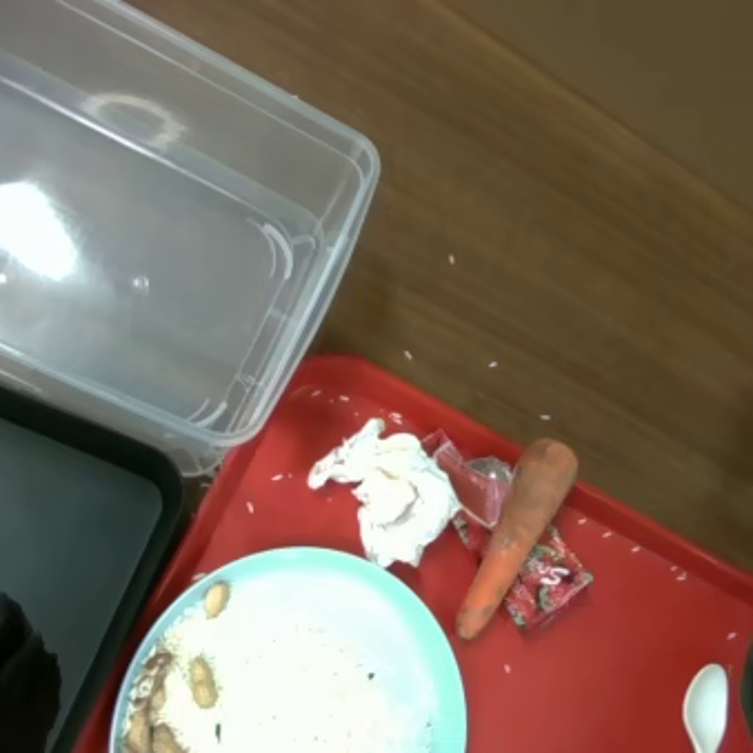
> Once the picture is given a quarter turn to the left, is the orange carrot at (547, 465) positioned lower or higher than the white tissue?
higher
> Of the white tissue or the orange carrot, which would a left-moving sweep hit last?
the white tissue
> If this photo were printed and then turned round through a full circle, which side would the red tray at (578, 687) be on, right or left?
right
